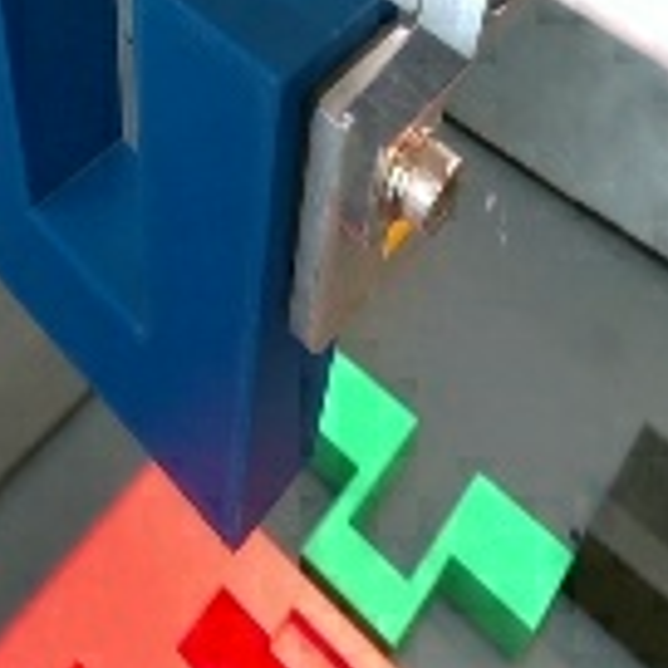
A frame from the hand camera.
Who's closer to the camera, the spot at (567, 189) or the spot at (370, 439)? the spot at (370, 439)
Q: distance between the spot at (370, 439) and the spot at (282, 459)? 0.283 metres
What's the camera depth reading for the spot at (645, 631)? 0.431 metres
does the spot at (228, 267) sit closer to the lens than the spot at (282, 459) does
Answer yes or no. yes
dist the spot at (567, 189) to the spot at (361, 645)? 0.364 metres
